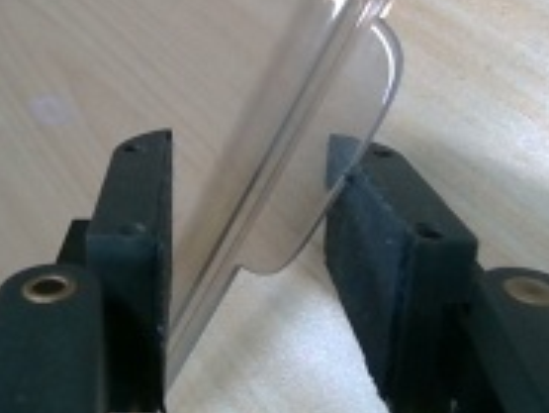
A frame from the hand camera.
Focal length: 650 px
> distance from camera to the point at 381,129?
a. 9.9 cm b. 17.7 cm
a
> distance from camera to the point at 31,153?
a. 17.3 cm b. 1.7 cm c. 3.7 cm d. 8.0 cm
a
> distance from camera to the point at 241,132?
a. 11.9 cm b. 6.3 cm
a
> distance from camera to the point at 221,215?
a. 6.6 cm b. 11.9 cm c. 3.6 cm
b
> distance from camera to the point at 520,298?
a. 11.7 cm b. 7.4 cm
b
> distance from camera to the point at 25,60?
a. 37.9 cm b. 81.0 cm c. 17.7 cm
c
